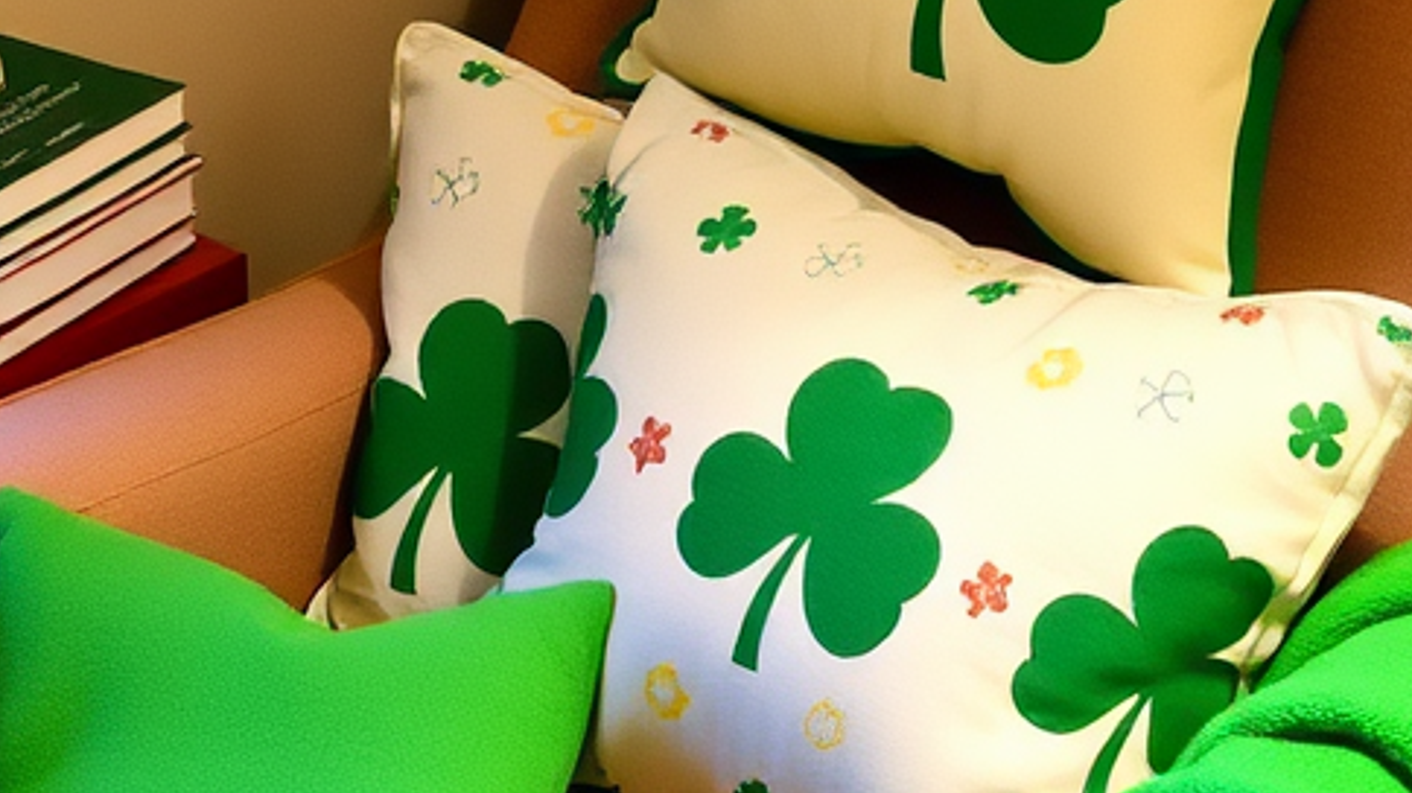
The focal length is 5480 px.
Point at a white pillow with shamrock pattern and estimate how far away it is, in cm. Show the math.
Position in the image: (929, 517)
Edge pixels: (555, 508), (1346, 534)
Span in the image = √((1346 - 555)² + (534 - 508)²) = 791 px
Physical span ≈ 40.2 cm
Depth = focal length · physical span / span in the image = 5480 · 40.2 / 791 = 278.5 cm
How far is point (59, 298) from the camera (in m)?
3.086
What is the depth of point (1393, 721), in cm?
256.5
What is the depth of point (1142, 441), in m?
2.761
